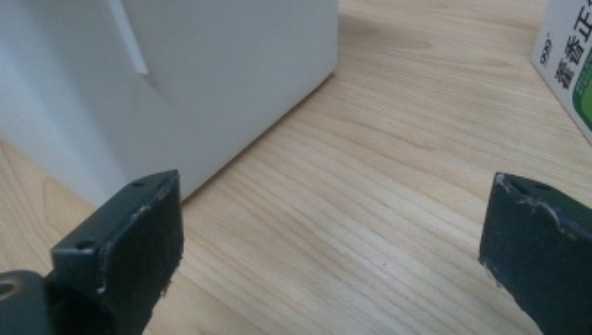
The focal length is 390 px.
How far does the camera sit from the spot at (312, 125)?
Answer:
It's about 20.7cm away.
Which one is more distant from the lens: the spot at (362, 6) or the spot at (254, 253)?
Answer:
The spot at (362, 6) is further.
What is the Euclidean distance between the spot at (271, 134) and the spot at (312, 125)?
Answer:
roughly 2.2cm
I need the depth offset of the spot at (173, 24) relative to the spot at (582, 225), please.
Answer:
It's 6.3cm farther away.
